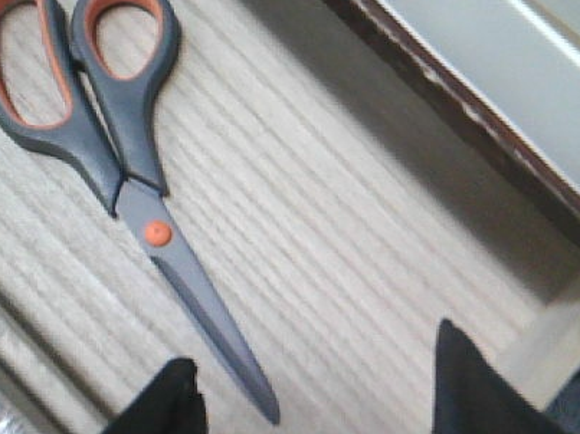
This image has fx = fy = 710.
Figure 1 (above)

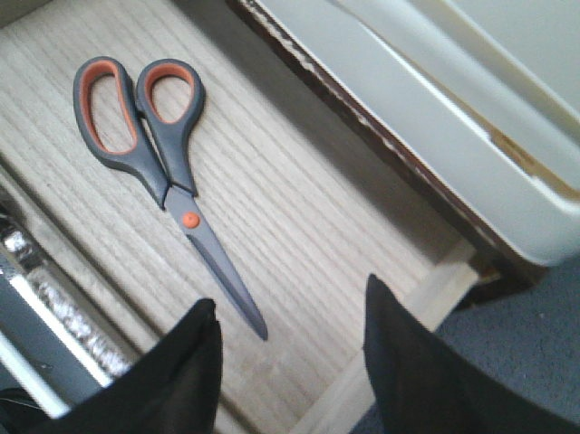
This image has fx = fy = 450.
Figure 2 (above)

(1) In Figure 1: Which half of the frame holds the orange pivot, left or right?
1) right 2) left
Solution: 2)
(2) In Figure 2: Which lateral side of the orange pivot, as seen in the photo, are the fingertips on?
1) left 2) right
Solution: 2)
